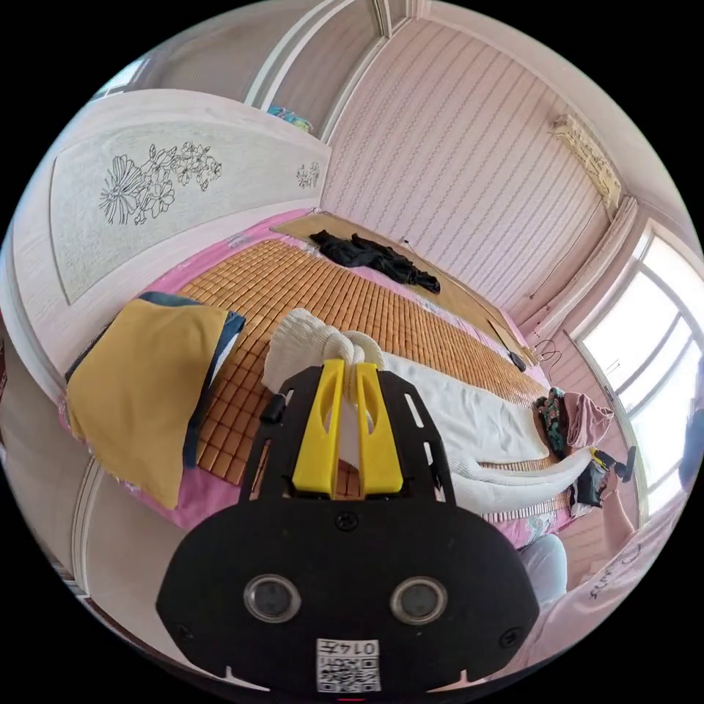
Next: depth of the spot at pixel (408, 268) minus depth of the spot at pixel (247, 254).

around 51.3cm

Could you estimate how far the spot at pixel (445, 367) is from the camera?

around 78.3cm

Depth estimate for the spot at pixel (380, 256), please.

around 110.0cm

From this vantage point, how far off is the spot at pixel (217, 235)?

around 66.0cm

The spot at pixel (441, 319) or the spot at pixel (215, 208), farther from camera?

the spot at pixel (441, 319)

